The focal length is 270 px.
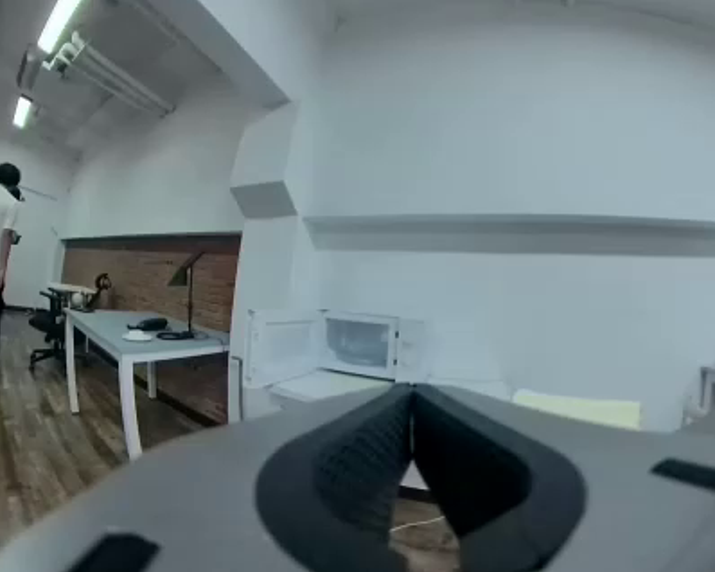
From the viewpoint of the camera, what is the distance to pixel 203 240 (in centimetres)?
201.0

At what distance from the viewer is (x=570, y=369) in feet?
3.20

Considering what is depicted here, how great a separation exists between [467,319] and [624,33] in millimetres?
2035

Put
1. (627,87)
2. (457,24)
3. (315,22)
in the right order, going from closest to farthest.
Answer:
(627,87) < (457,24) < (315,22)

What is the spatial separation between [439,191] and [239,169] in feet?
3.61

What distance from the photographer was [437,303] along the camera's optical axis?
125.9 cm

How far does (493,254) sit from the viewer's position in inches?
45.69

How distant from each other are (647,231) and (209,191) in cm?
271.3

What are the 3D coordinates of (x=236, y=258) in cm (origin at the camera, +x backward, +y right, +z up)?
(-183.7, -83.2, 17.6)

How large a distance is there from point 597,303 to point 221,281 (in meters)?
2.25

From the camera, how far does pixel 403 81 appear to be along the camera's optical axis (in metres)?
1.25

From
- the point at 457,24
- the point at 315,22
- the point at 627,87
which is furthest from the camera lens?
the point at 315,22

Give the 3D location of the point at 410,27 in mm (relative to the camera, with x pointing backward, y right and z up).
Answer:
(-1274, 260, 1659)

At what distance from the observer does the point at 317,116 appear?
4.677ft

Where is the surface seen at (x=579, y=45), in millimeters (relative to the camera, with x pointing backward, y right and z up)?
(-840, 1192, 1358)

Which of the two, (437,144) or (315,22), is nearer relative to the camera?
(437,144)

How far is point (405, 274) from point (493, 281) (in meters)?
0.43

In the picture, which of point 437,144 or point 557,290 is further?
point 437,144

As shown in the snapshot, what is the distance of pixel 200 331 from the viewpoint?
1703 mm

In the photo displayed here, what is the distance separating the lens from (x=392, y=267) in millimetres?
1368

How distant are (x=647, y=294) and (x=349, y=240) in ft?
5.11

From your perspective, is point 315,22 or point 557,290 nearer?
point 557,290

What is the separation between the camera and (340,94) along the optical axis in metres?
1.42
